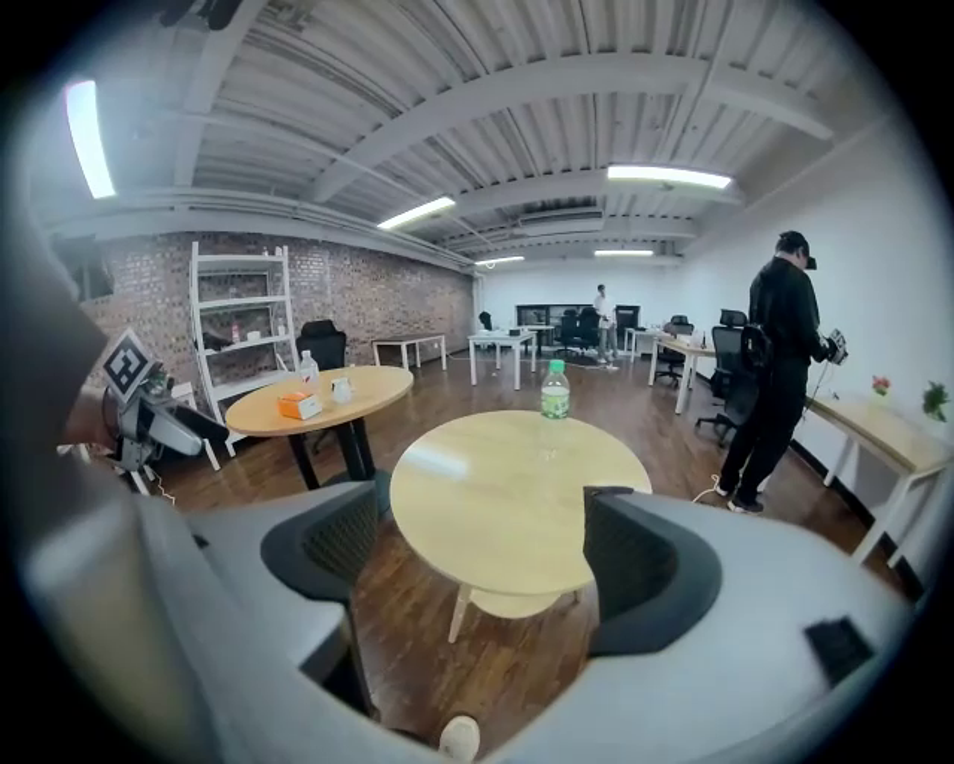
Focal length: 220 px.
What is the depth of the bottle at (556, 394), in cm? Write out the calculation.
Real size ≈ 12.5 cm
Edges: (556, 360), (556, 418)
Size in the image = 418 − 360 = 58 px
Depth = focal length × real size / size in the image = 220 × 12.5 / 58 = 47.4 cm
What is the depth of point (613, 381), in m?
3.361
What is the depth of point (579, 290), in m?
5.355
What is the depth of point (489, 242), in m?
4.460
